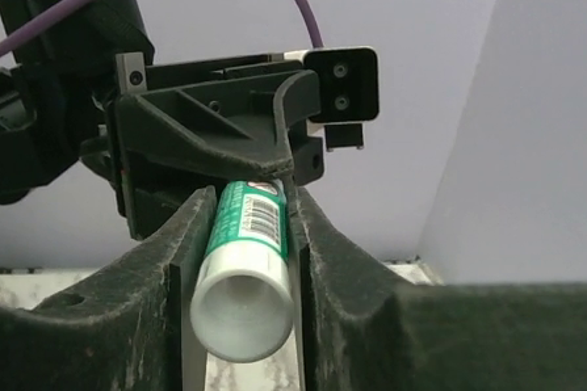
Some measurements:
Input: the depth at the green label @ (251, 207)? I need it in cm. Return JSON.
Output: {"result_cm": 12.6}
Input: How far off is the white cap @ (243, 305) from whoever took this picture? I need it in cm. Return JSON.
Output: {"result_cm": 9.9}
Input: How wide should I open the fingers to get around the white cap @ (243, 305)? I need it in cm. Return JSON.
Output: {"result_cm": 1.9}
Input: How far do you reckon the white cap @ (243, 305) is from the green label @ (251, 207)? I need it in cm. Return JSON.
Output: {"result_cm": 3.1}
